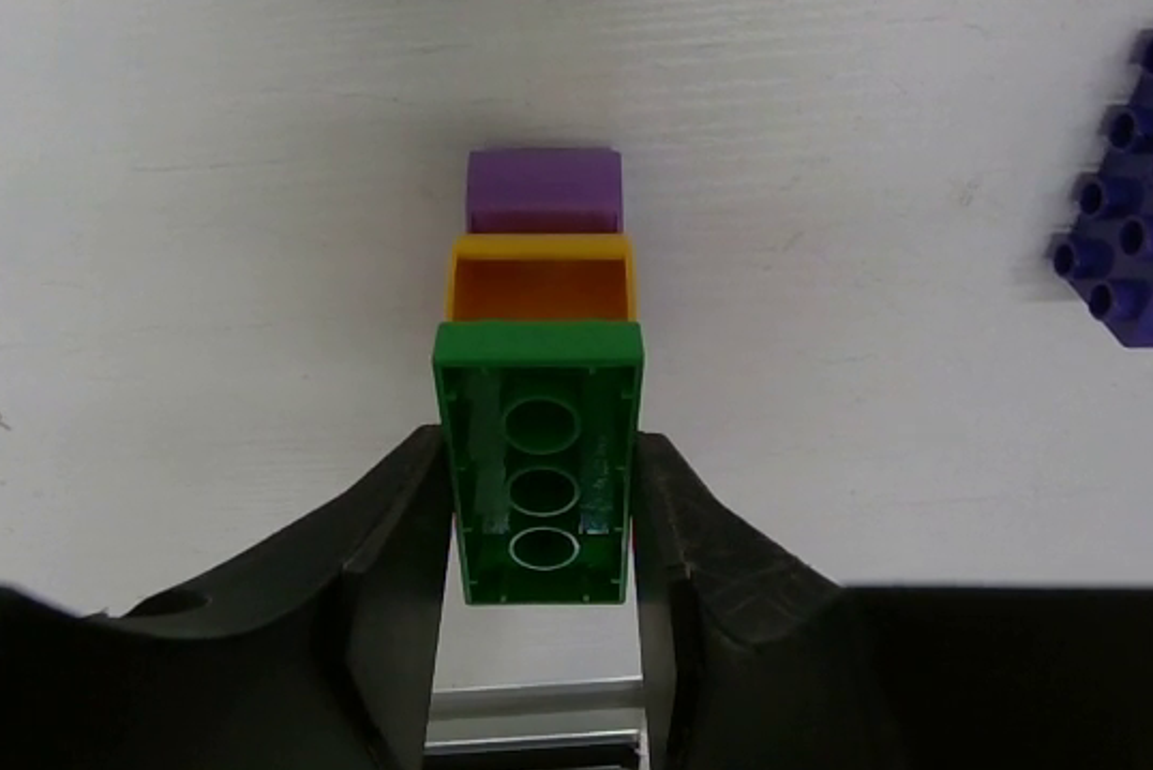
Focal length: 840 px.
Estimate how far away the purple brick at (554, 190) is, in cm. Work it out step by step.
Real size ≈ 3.1 cm
Endpoints: (468, 190), (620, 190)
Apparent size = 620 − 468 = 152 px
Distance = focal length × real size ÷ apparent size = 840 × 3.1 ÷ 152 = 17.1 cm
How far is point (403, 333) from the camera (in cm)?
21.2
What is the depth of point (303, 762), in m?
0.07
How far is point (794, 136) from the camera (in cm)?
18.1
